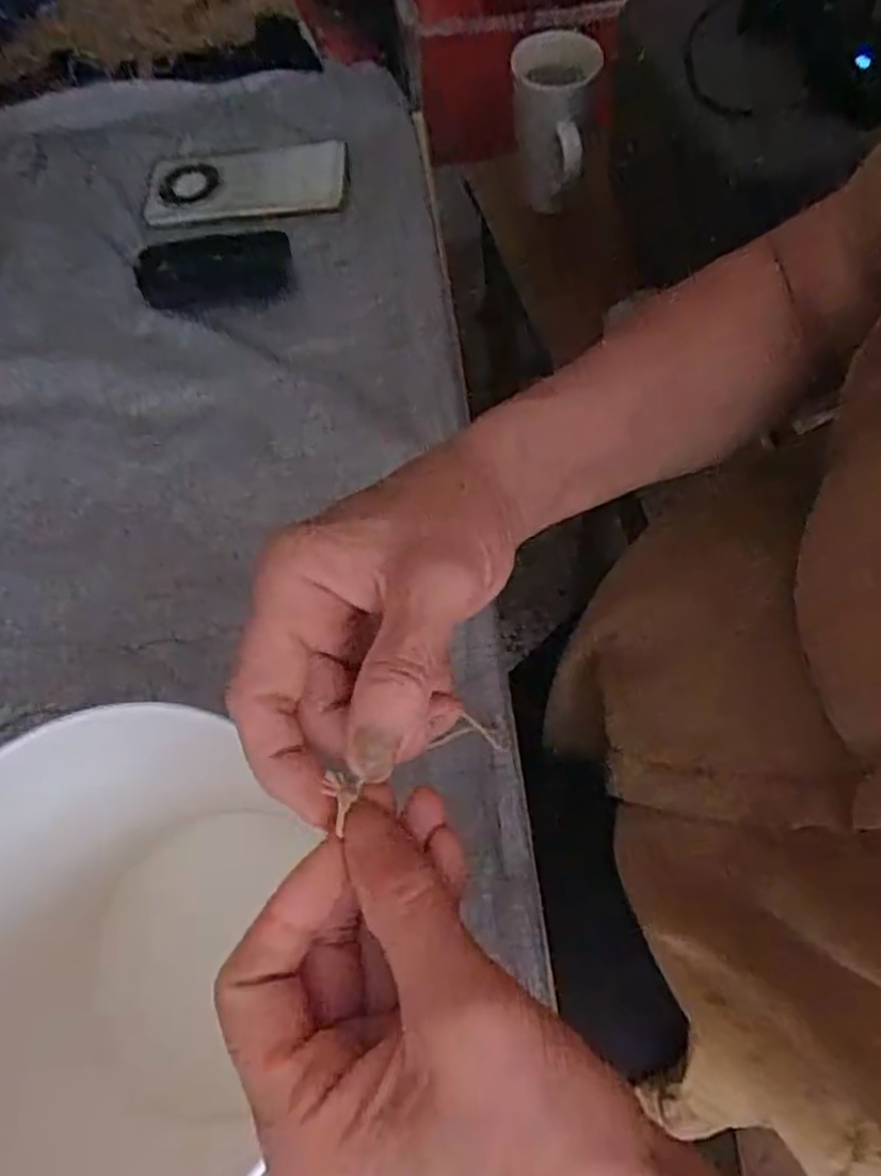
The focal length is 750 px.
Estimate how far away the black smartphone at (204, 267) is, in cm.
53.7
